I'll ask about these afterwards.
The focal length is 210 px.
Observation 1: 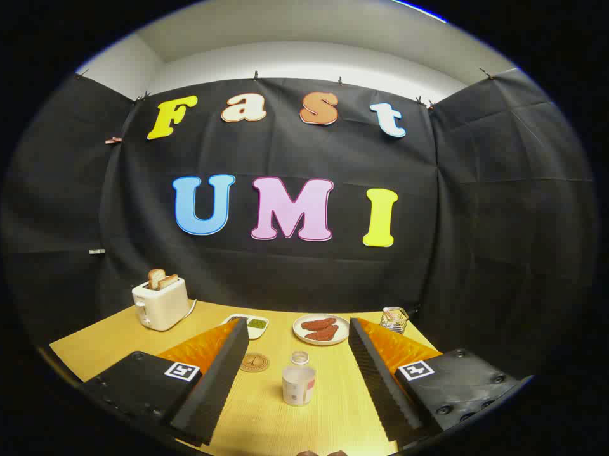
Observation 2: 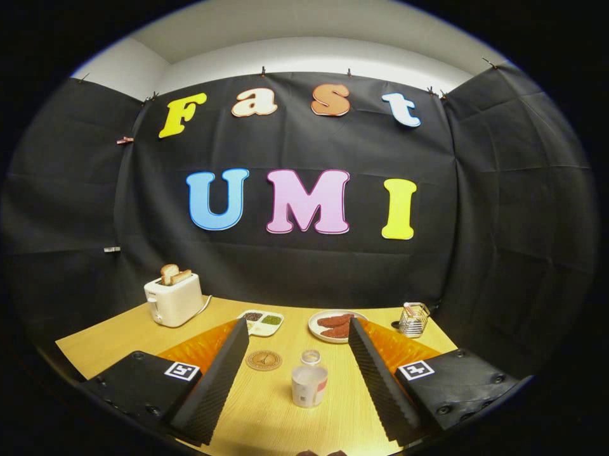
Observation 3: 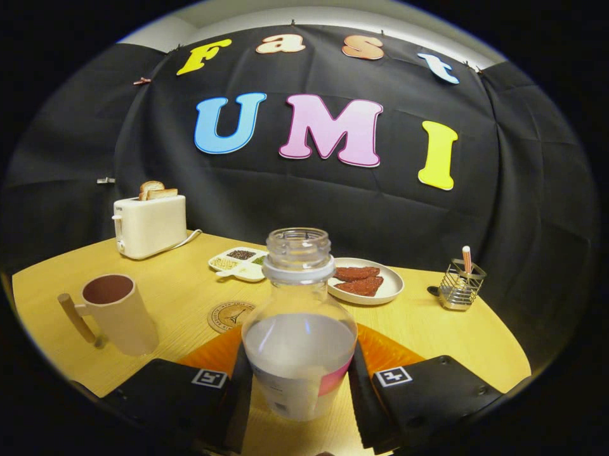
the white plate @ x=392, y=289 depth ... 388 mm.
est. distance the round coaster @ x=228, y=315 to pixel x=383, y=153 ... 683 mm.
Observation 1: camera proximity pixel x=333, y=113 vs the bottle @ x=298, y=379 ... The bottle @ x=298, y=379.
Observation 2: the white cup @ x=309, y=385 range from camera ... 231 mm.
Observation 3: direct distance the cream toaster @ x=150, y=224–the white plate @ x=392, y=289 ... 590 mm.
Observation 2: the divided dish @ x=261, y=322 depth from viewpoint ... 593 mm.
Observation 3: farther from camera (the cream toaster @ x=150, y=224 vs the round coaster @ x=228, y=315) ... The cream toaster.
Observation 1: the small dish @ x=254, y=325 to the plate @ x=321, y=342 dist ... 242 mm.
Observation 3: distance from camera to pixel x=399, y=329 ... 265 mm.
